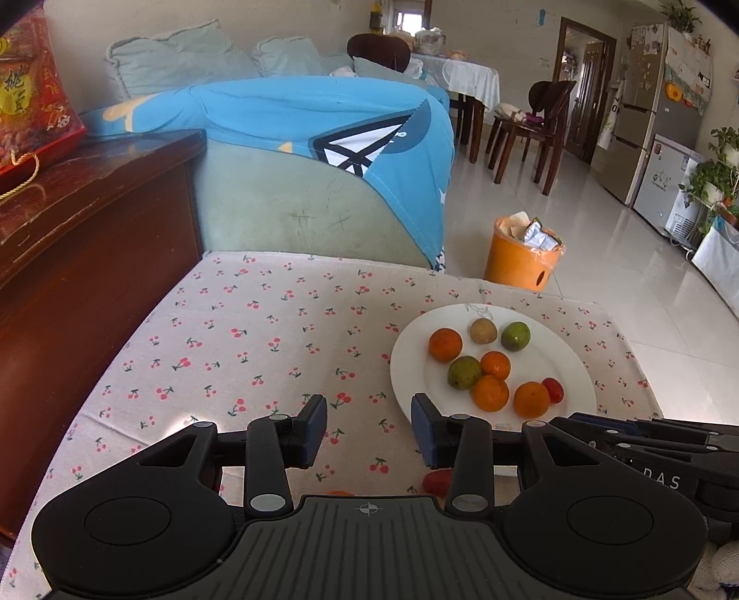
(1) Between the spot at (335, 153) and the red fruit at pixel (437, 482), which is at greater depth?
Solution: the spot at (335, 153)
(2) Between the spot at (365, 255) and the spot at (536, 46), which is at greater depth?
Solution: the spot at (536, 46)
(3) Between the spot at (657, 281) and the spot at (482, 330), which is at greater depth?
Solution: the spot at (657, 281)
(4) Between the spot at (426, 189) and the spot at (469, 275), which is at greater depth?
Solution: the spot at (469, 275)
